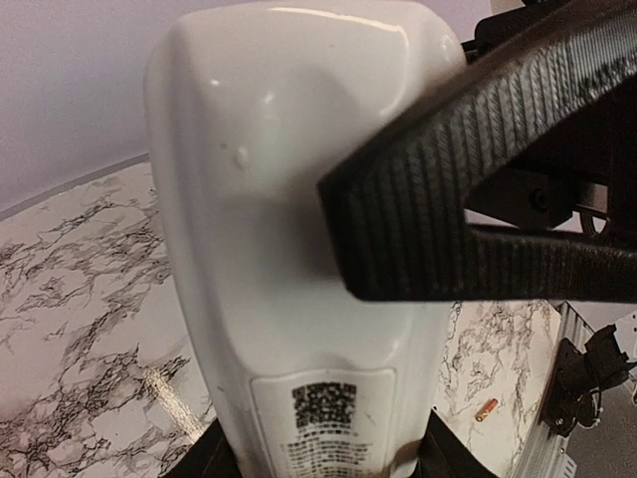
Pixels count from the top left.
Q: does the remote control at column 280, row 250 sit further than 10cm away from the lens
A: No.
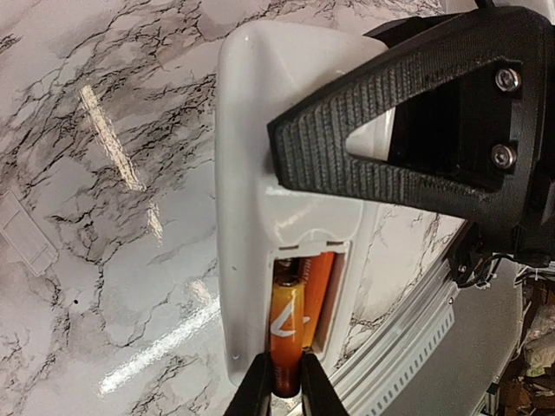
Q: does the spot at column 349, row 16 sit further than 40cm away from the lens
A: No.
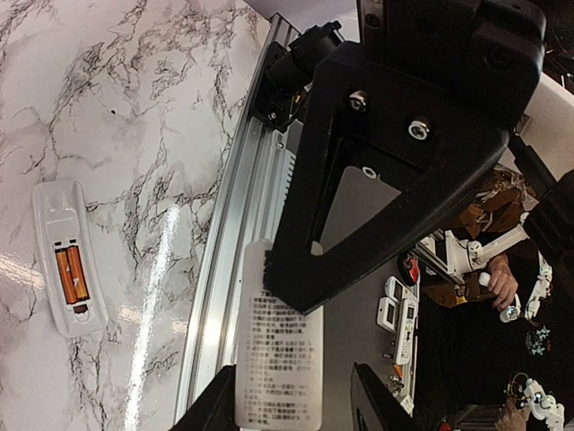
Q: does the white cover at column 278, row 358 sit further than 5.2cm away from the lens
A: Yes.
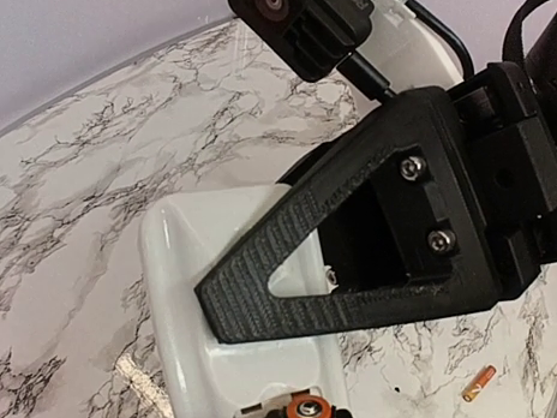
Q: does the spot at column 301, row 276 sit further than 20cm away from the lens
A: No.
